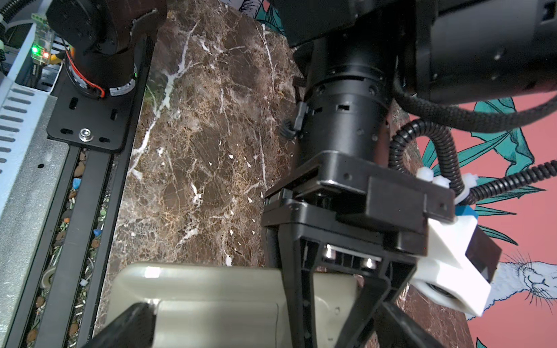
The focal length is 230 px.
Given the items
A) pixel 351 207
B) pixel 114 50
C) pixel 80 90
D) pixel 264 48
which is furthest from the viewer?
pixel 264 48

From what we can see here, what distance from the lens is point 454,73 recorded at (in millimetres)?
120

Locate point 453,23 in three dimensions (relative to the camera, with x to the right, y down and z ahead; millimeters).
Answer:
(78, -63, 112)

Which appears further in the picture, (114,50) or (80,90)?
(80,90)

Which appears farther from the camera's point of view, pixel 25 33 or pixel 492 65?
pixel 25 33

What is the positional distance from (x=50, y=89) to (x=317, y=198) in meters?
0.332

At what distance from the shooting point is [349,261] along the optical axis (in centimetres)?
11.2

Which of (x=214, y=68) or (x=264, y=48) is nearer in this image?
(x=214, y=68)

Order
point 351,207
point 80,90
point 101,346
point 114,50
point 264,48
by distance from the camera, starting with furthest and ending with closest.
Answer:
point 264,48, point 80,90, point 114,50, point 351,207, point 101,346

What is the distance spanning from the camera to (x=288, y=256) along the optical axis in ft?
0.344

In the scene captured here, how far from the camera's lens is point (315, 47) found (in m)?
0.155

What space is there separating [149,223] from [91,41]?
0.574ft

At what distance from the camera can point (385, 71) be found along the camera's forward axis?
140 mm

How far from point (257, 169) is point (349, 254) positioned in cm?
26.6

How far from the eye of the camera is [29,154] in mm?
215

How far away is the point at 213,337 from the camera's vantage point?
9.7 centimetres

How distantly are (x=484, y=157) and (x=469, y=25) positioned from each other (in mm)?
653

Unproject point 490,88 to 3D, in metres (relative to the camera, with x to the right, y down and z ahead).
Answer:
(0.103, -0.039, 0.121)

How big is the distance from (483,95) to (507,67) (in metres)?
0.016

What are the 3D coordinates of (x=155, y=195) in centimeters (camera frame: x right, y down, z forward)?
(-15.2, 2.5, 26.9)

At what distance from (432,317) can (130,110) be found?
0.636 m

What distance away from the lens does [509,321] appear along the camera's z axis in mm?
508

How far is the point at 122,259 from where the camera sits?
22.8 centimetres
